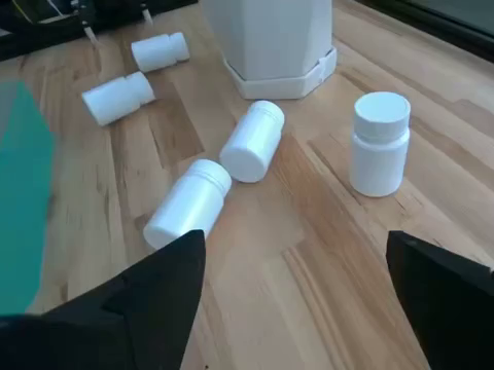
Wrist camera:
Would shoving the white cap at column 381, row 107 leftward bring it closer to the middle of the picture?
yes

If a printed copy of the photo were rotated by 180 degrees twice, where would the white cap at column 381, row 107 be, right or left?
right

